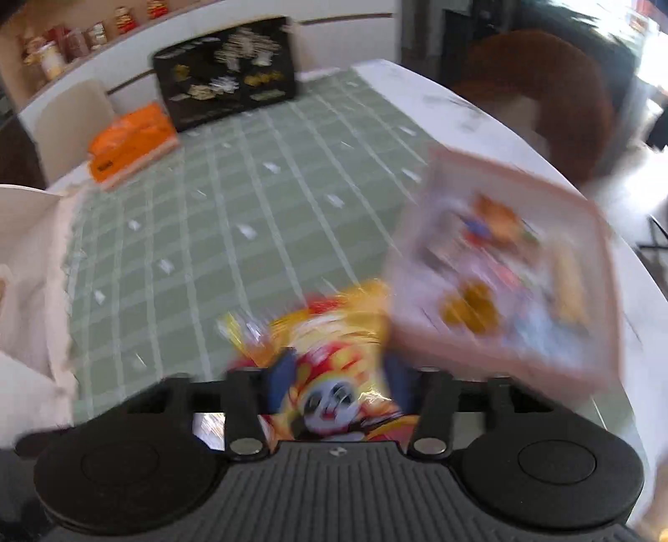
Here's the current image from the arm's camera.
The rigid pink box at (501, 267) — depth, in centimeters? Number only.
26.1
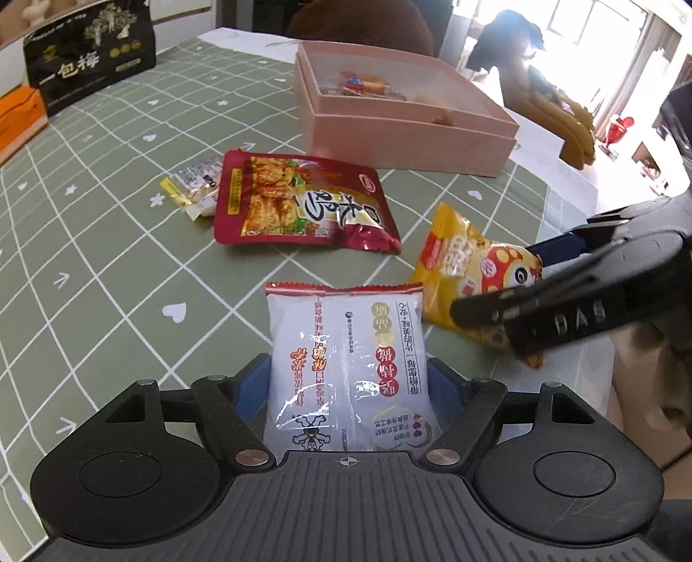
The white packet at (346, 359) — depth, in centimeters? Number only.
14.0
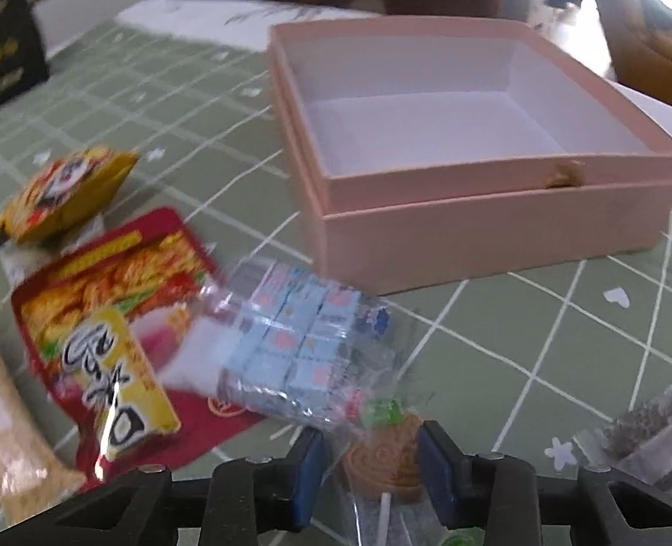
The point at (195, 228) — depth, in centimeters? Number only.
25.4
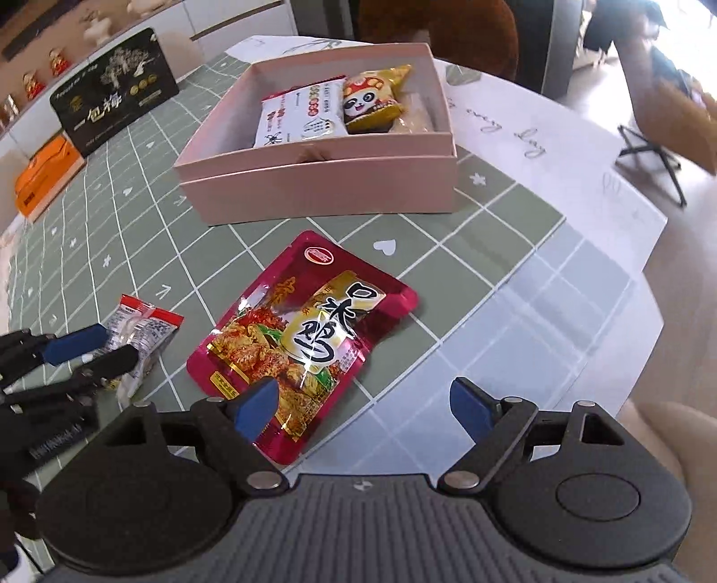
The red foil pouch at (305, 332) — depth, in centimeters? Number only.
17.8
